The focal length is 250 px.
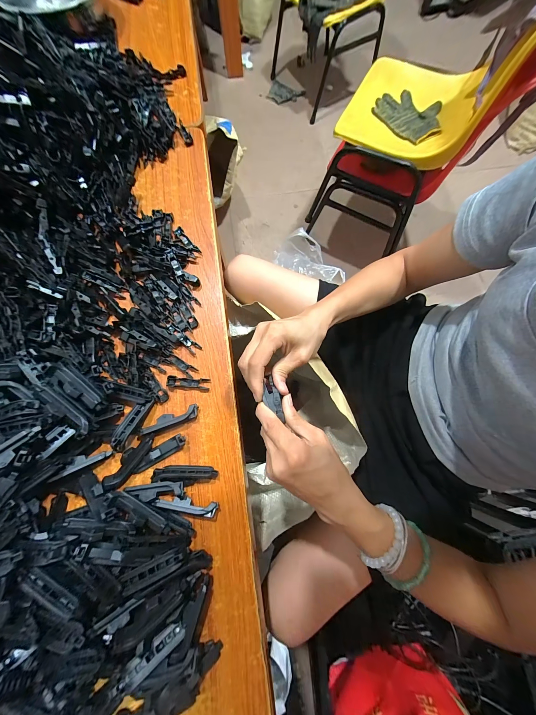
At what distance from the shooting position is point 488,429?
27.1cm

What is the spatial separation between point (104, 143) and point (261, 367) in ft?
1.297

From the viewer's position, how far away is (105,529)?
0.838ft

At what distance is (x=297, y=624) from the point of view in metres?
0.312

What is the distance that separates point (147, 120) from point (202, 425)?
47.6cm

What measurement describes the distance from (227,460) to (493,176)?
1.896 m

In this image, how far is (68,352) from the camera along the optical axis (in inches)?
11.78

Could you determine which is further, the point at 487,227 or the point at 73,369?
the point at 73,369

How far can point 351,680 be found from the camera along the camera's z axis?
46.0cm

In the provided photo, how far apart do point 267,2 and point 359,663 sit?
2.757m

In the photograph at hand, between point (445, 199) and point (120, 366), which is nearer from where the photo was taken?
point (120, 366)

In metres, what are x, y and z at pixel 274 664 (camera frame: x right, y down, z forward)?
(0.015, 0.661, 0.528)

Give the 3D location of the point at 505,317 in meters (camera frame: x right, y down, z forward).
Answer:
(0.200, -0.033, 0.207)

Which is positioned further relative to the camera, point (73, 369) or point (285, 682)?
point (285, 682)

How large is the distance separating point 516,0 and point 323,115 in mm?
940

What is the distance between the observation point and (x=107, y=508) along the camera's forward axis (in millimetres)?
261

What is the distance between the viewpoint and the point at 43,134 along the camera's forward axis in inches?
12.77

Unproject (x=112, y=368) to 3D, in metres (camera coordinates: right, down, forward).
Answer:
(-0.201, 0.015, 0.316)

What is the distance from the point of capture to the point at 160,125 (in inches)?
15.22

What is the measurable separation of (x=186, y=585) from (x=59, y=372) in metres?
0.268

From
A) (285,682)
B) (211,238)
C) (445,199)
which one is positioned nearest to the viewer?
(211,238)

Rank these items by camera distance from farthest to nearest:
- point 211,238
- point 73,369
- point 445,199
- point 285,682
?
point 445,199, point 285,682, point 211,238, point 73,369

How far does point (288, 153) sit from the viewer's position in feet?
4.019
